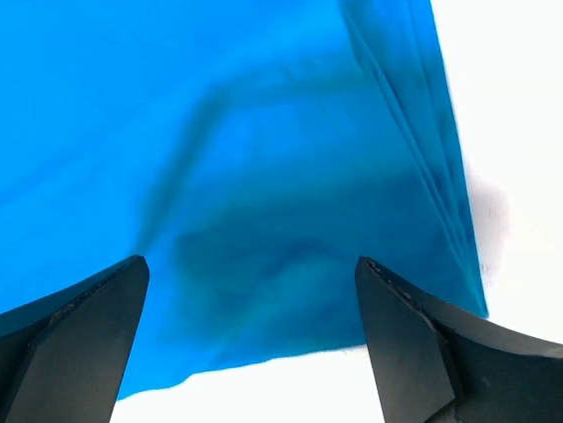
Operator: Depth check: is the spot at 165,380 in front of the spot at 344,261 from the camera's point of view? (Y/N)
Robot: N
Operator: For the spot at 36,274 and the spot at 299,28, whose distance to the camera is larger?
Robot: Looks like the spot at 36,274.
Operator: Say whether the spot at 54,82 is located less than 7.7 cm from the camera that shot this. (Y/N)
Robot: N
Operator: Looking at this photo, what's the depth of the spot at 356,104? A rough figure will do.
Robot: It's 15 cm away.
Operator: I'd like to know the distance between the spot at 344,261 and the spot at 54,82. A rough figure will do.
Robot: Around 14 cm.
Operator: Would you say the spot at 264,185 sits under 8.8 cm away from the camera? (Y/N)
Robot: N
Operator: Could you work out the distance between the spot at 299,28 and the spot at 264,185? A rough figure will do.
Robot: About 6 cm, straight-line.
